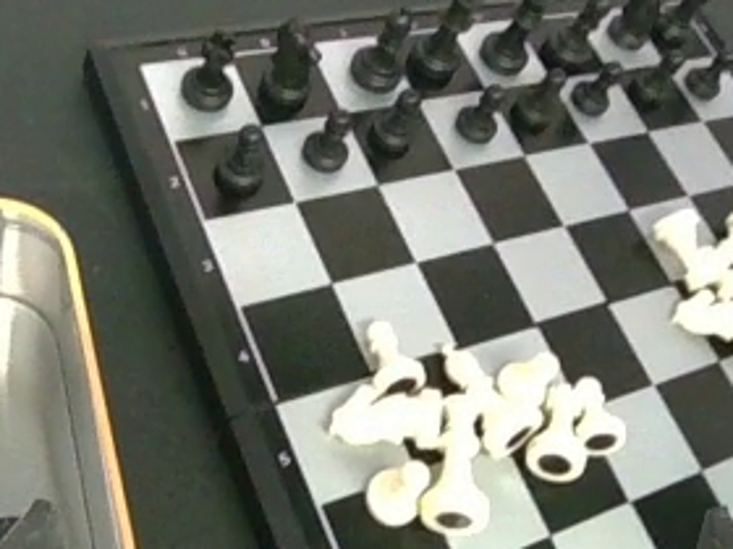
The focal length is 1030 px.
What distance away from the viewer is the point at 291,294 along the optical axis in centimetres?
32.0

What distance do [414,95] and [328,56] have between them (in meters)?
0.05

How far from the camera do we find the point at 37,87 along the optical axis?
0.35 metres

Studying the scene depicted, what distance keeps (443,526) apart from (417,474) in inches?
0.82

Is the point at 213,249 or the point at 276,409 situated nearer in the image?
the point at 276,409

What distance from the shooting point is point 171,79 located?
347 millimetres

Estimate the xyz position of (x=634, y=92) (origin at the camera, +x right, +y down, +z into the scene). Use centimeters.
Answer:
(11.0, -7.5, 41.7)

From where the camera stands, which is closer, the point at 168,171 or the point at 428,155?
the point at 168,171

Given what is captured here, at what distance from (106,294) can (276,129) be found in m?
0.08

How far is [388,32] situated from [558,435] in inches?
5.84

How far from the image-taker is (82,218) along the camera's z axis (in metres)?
0.33

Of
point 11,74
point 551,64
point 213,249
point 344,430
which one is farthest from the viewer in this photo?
point 551,64

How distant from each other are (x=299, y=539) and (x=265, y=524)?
0.01 metres

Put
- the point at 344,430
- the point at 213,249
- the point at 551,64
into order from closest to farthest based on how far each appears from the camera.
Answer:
1. the point at 344,430
2. the point at 213,249
3. the point at 551,64

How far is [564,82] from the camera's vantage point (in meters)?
0.38

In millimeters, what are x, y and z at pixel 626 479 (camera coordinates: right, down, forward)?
(82, 64, 324)

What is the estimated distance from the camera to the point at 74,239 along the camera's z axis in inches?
12.73

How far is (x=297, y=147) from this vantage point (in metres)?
0.35

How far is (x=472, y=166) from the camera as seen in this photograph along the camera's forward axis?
0.37 m

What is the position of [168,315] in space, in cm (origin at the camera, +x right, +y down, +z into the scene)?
(-6.1, 1.2, 32.0)

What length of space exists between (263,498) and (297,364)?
0.04 m

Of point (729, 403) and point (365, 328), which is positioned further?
point (729, 403)

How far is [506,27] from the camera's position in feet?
1.27
